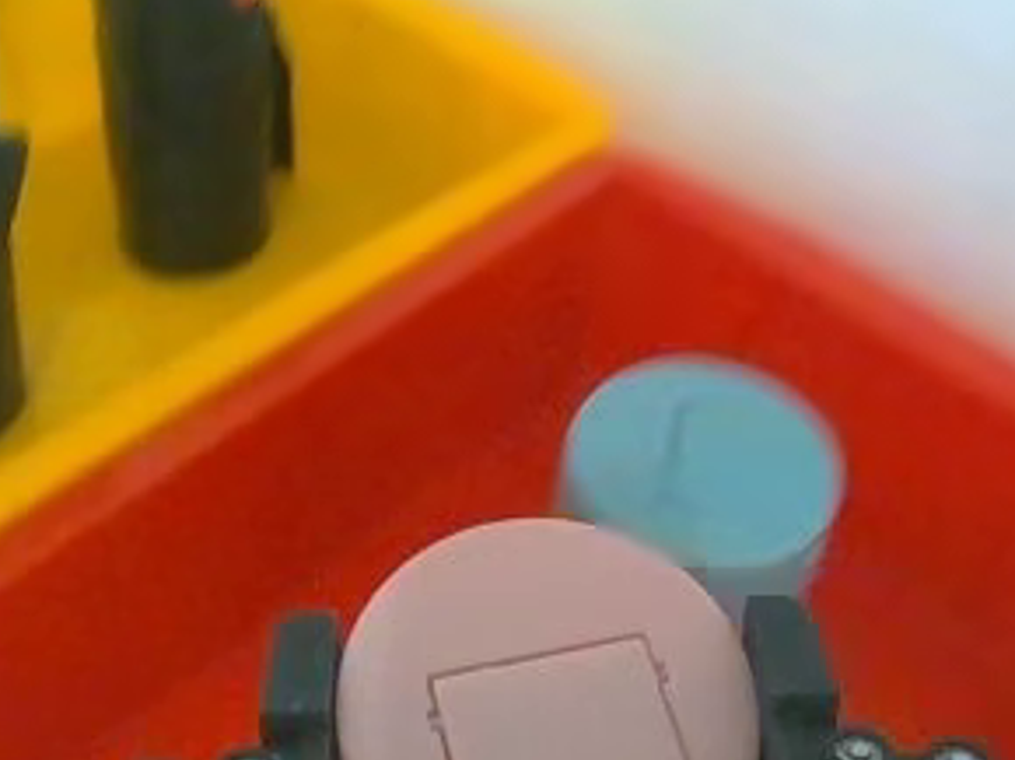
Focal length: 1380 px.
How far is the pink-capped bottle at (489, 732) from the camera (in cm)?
15.9
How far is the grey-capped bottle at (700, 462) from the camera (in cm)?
24.4
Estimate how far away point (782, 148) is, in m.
0.348
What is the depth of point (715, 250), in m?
0.316
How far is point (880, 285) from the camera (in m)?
0.306
